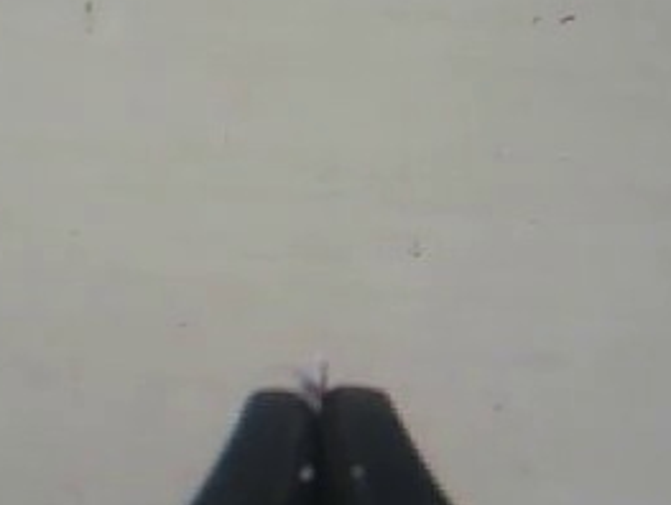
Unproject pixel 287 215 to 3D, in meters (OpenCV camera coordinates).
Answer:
(-0.016, -0.012, 0.412)

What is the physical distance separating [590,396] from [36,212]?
0.595 ft

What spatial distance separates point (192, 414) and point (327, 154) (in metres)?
0.126

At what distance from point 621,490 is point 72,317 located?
16.1 centimetres

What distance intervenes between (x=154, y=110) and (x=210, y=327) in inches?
4.36

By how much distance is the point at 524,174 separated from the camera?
43.8 cm

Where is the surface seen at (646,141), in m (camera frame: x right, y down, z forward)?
(0.113, -0.041, 0.457)

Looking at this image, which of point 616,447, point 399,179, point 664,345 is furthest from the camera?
point 399,179

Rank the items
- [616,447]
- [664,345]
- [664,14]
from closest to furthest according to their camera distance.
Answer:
[616,447] → [664,345] → [664,14]

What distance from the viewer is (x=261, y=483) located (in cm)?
9.7

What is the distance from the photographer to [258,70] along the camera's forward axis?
47.4 centimetres

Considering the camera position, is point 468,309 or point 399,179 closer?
point 468,309

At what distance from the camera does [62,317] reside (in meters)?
0.370

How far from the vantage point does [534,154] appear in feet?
1.467

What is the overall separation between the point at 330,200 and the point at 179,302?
6.9cm

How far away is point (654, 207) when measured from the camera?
429mm

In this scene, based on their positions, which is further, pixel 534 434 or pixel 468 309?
pixel 468 309

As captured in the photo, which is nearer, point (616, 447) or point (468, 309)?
point (616, 447)

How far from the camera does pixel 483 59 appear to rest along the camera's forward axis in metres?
0.490

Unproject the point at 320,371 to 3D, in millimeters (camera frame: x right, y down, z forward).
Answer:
(-4, 34, 363)

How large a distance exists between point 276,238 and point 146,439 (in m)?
0.089

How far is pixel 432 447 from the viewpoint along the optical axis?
0.345 meters

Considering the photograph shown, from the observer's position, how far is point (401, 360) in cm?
36.8
